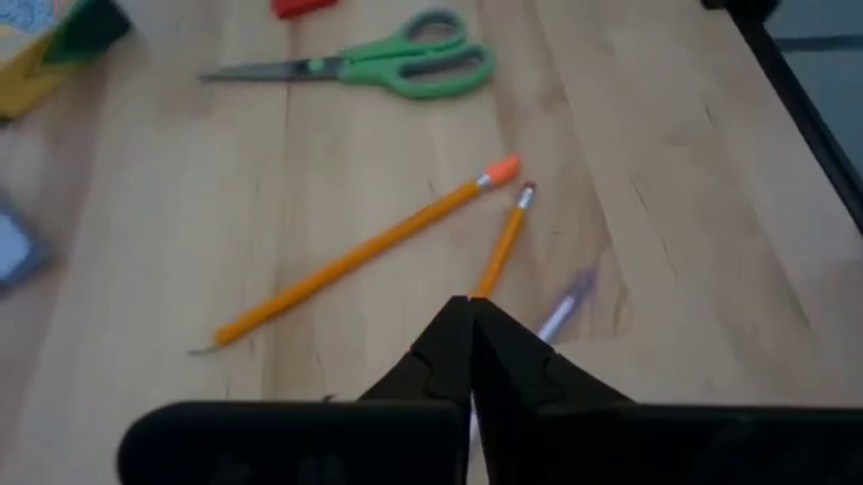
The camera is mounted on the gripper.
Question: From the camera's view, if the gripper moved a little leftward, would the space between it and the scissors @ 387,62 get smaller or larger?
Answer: smaller

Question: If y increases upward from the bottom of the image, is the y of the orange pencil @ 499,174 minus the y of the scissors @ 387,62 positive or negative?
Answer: negative

